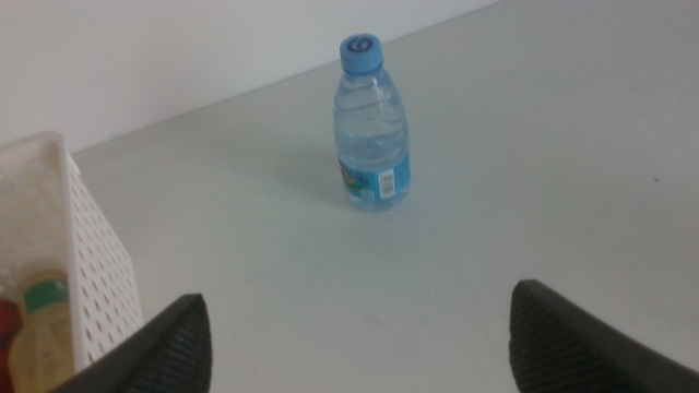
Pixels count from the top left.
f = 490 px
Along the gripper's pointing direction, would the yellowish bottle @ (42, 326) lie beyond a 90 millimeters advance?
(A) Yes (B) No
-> (A) Yes
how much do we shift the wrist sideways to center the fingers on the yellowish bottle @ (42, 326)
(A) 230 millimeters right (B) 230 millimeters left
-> (B) 230 millimeters left
